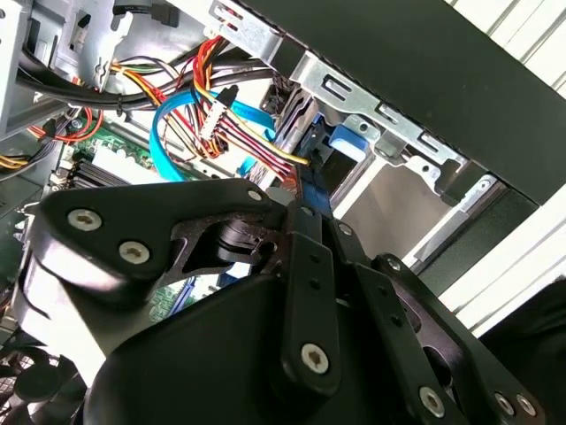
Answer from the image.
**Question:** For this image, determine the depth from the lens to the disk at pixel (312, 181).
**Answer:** 15.2 cm.

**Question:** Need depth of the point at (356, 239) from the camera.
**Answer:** 12.7 cm.

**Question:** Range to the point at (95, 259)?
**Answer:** 6.5 cm.

